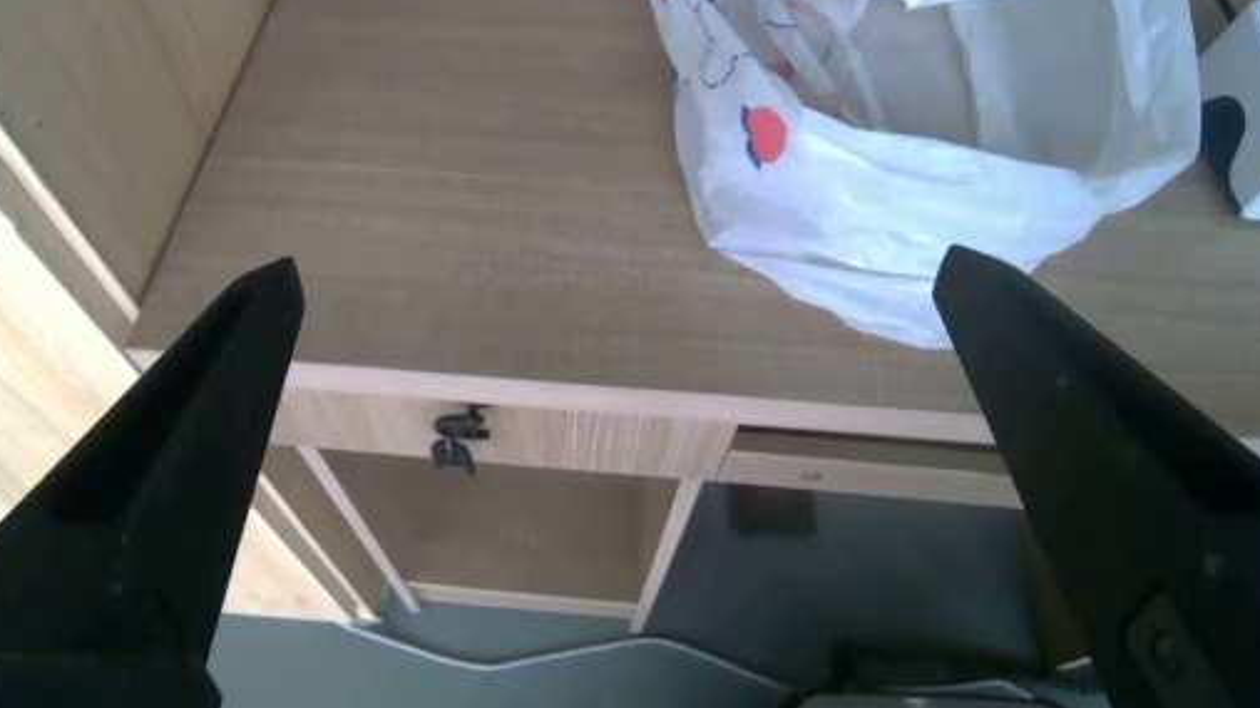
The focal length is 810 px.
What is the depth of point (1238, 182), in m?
0.445
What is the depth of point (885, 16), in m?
0.529
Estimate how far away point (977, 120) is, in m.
0.481
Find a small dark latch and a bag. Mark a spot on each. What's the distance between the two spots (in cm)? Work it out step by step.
Small dark latch: at (458, 428), depth: about 44.2 cm
Bag: at (923, 16), depth: about 52.6 cm
Difference in the image plane: about 39.4 cm
Depth difference = 52.6 - 44.2 = 8.4 cm
Total distance = sqrt(difference in the image plane^2 + depth difference^2) = sqrt(39.4^2 + 8.4^2) = 40.3 cm
